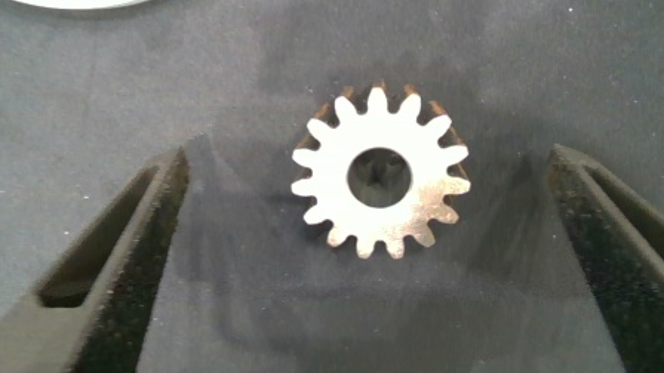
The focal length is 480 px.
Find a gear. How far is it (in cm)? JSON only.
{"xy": [369, 130], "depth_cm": 11.1}
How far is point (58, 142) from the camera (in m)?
0.149
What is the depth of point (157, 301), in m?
0.161
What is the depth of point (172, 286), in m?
0.159
